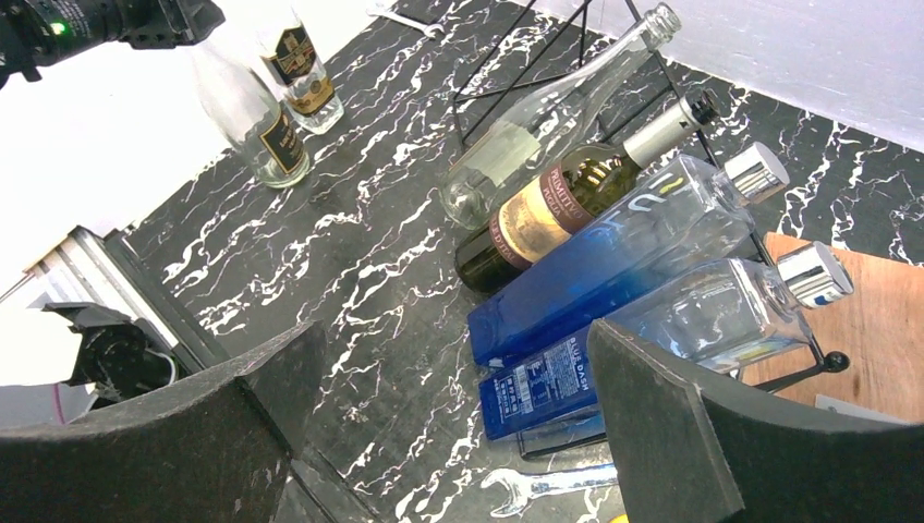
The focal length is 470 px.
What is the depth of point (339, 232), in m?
0.634
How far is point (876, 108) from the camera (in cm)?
56.2
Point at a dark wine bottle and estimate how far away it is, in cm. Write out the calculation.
Position in the image: (588, 180)
Opposite edges: (461, 278), (703, 91)
Size in the image = √((703 - 461)² + (278 - 91)²) = 306 px
True size ≈ 28.6 cm
Depth = focal length × true size / size in the image = 470 × 28.6 / 306 = 43.9 cm
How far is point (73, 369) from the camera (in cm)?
44.3
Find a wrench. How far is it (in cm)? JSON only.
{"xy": [527, 487], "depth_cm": 45.6}
